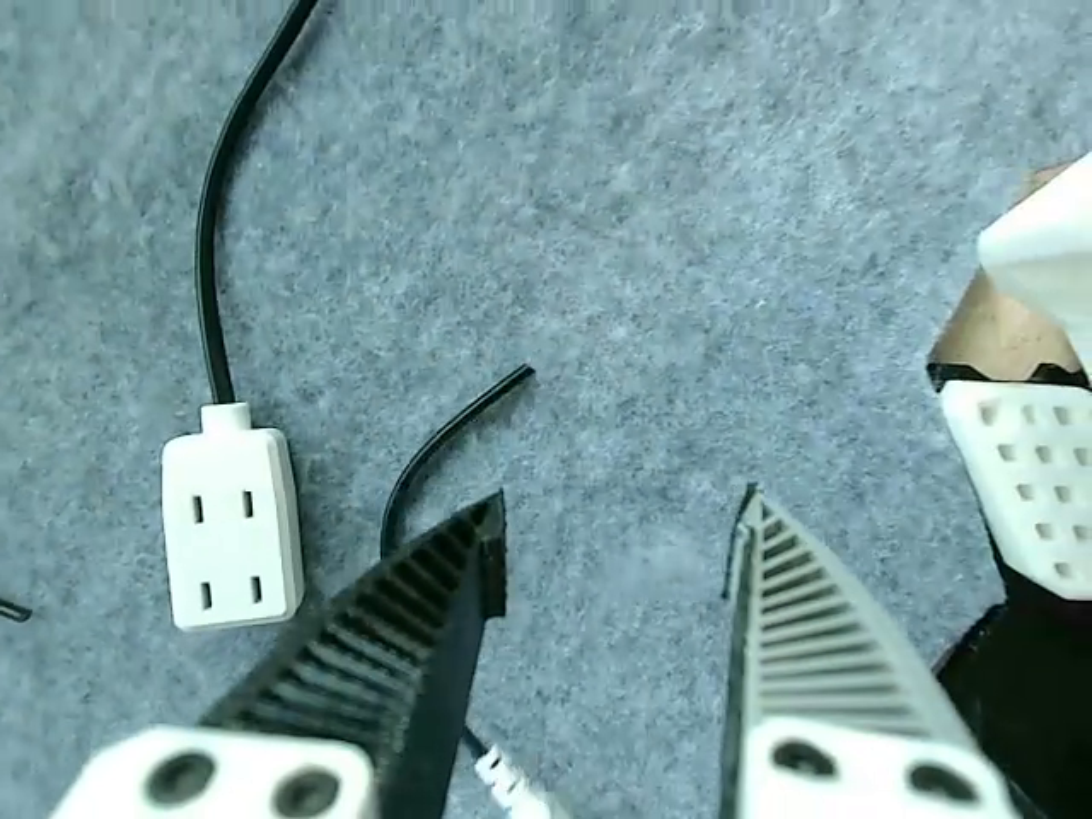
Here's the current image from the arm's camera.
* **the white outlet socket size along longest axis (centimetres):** 5.6
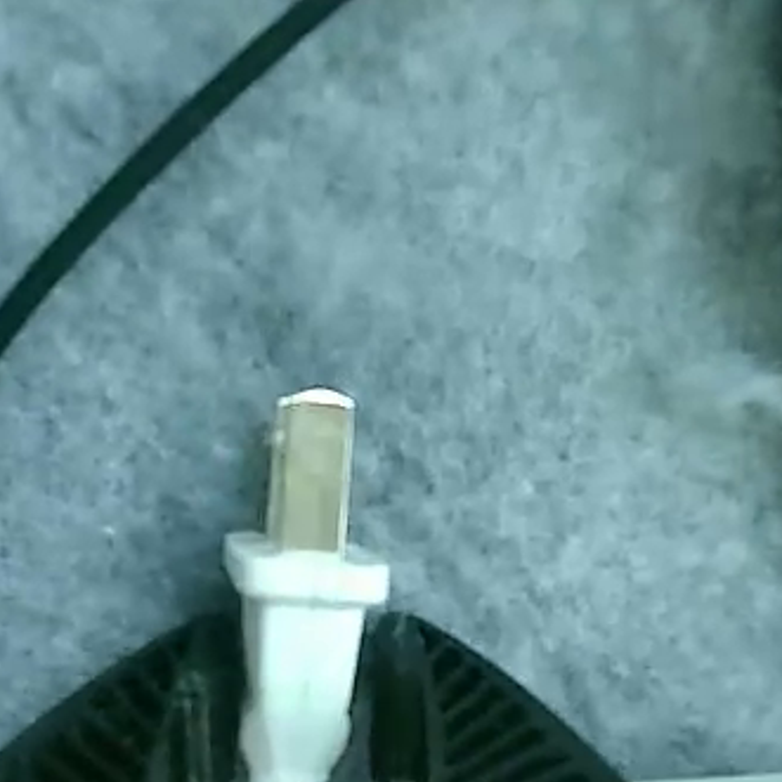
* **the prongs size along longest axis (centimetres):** 1.6
